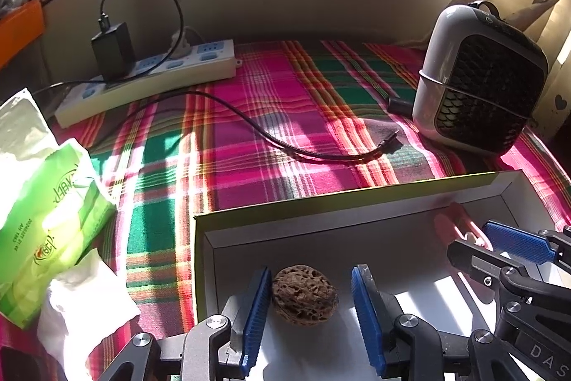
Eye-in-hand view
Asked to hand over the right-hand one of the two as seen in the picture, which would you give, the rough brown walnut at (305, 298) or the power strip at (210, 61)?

the rough brown walnut

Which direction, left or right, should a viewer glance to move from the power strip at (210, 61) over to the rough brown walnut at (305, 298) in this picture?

right

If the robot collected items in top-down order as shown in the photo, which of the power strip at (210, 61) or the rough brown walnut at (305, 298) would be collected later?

the rough brown walnut

